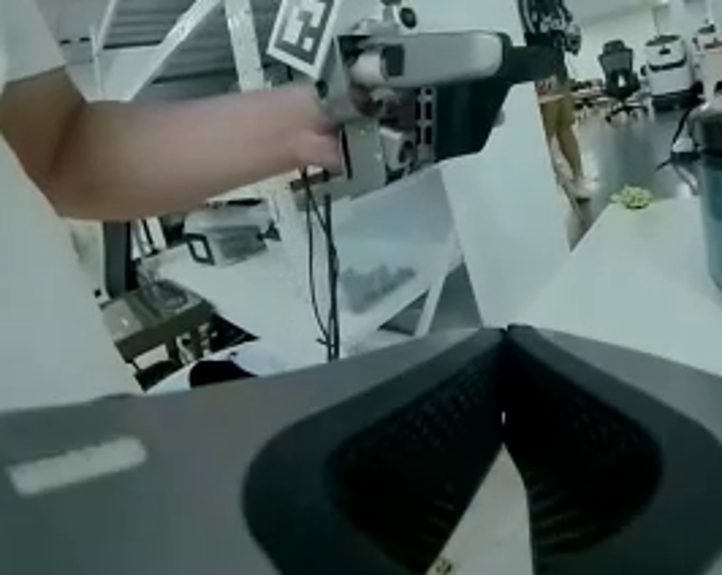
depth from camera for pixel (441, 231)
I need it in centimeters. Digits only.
124.7

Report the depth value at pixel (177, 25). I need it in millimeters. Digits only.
972

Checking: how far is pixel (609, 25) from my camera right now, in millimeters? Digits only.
4693

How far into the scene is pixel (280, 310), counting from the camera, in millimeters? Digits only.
1343

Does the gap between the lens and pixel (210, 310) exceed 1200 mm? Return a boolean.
true

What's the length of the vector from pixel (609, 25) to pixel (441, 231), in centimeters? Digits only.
624.2

